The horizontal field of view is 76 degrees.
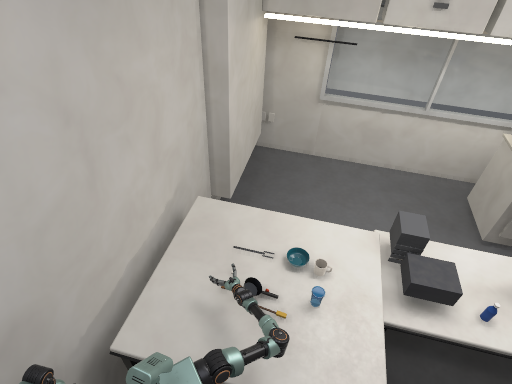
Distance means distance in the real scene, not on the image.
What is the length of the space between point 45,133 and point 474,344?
8.165 feet

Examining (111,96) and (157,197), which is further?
(157,197)

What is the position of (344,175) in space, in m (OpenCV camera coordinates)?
(1.181, -0.220, 4.380)

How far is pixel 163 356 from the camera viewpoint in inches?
42.04

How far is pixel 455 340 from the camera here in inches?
77.74

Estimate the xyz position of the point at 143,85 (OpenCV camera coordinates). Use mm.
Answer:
(-627, -594, 1830)

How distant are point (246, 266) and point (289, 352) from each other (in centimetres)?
59.0

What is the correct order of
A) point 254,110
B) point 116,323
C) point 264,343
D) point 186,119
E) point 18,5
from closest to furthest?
point 18,5 → point 264,343 → point 116,323 → point 186,119 → point 254,110

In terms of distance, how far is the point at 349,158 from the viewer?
4.597 metres

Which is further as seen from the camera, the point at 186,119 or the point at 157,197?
the point at 186,119

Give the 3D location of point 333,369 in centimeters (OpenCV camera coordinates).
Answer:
(39.6, 90.7, 167.8)

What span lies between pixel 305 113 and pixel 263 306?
9.871 feet

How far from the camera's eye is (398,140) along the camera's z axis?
4251 millimetres

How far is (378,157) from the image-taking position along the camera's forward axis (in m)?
4.477

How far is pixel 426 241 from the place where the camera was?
7.053 ft

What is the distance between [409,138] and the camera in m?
4.198

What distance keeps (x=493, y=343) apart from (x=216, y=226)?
1.875 metres

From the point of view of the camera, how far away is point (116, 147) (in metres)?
1.695

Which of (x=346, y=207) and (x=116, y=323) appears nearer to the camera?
(x=116, y=323)

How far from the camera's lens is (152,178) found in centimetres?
214.6

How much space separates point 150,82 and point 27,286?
3.960 feet

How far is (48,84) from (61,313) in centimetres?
102.0

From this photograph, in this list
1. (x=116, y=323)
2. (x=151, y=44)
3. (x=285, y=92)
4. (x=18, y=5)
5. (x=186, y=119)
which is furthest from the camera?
(x=285, y=92)
